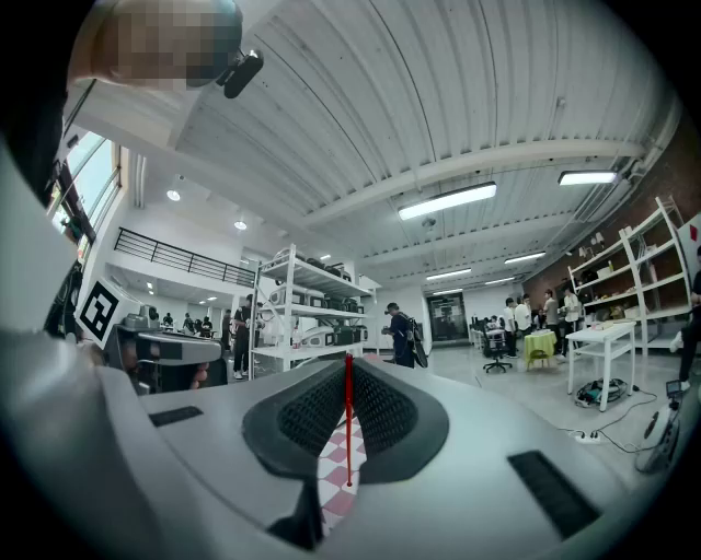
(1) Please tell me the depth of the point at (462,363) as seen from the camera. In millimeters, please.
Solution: I'd say 3678 mm.
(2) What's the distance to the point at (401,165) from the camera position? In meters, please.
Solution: Looks like 1.647 m.
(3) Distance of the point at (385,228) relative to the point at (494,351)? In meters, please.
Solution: Best guess: 3.646 m.
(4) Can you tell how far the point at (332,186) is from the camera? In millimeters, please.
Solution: That's 1975 mm.
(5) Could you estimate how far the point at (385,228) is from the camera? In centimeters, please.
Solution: About 289.5 cm.
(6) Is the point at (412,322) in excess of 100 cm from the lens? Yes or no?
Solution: Yes.
